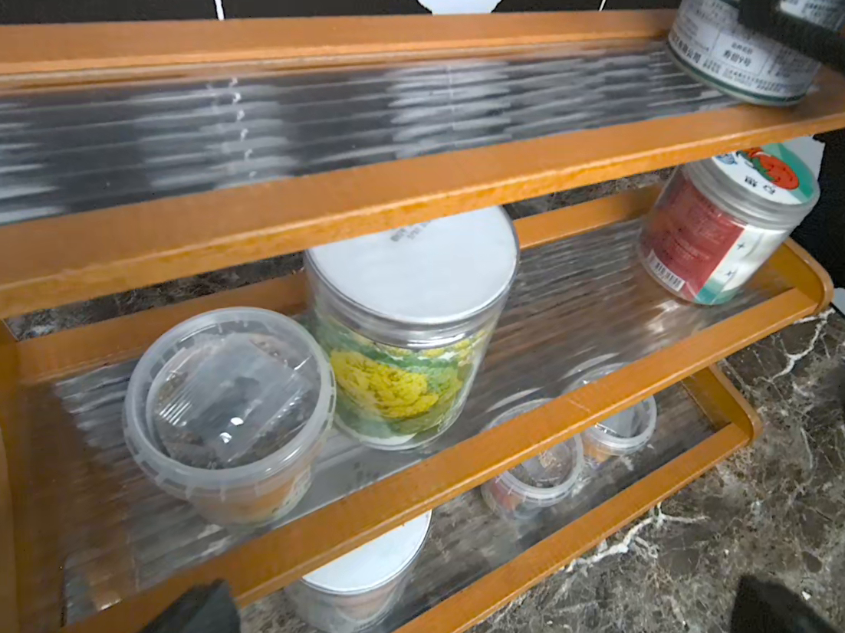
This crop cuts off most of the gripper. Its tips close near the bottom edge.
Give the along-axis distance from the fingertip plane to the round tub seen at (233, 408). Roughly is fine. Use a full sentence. The axial distance from the jaws to the round tub seen at (233, 408) is 9 cm.
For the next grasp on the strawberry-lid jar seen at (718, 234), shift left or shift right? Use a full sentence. With the gripper as reference, the strawberry-lid jar seen at (718, 234) sits to the right.
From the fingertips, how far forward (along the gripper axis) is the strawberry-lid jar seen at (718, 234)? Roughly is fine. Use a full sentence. Ignoring sideways offset, the strawberry-lid jar seen at (718, 234) is ahead of the fingertips along the approach axis by 24 cm.
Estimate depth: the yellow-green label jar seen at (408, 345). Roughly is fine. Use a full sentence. The camera is separated from the yellow-green label jar seen at (408, 345) by 19 cm.
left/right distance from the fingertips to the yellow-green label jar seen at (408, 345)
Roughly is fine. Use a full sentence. The lateral shift required before the jaws line up with the yellow-green label jar seen at (408, 345) is 3 cm left.
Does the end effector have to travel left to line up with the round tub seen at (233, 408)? Yes.
